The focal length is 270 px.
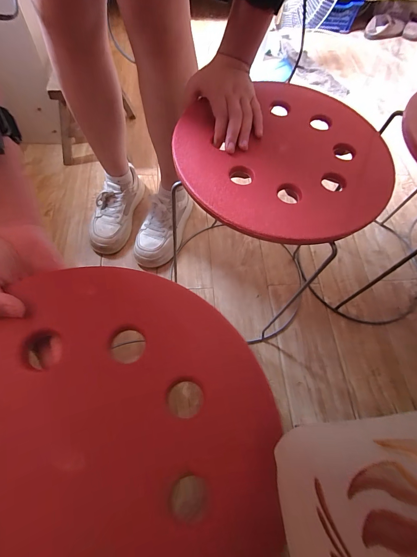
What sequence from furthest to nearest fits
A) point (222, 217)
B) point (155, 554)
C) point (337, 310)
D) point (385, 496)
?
1. point (337, 310)
2. point (222, 217)
3. point (155, 554)
4. point (385, 496)

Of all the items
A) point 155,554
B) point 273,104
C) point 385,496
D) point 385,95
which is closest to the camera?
point 385,496

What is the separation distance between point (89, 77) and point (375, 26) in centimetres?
165.9

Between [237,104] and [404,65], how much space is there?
148.1 cm

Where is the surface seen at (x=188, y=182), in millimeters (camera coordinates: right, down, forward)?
(-25, -121, 343)

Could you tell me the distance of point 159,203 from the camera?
2.231ft

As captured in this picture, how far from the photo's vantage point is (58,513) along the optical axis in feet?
0.59

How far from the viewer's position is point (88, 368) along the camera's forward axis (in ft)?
0.73

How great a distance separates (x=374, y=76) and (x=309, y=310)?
49.09 inches

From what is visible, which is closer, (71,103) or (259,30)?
(259,30)

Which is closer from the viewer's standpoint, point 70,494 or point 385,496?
point 385,496

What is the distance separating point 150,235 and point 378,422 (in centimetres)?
64.5

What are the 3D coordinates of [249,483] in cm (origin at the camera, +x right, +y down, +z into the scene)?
(2.9, 14.7, 19.5)

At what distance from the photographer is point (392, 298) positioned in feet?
2.46

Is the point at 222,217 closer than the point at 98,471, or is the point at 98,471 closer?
the point at 98,471

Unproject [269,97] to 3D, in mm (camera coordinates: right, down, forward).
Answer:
(95, -284, 428)

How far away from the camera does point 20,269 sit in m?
0.25

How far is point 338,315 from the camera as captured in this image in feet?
2.37

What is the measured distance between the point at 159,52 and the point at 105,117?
0.18m

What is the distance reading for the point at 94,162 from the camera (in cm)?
89.9

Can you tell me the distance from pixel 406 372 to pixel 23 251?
2.669 ft

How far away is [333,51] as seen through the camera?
1.29m

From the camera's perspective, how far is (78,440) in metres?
0.20
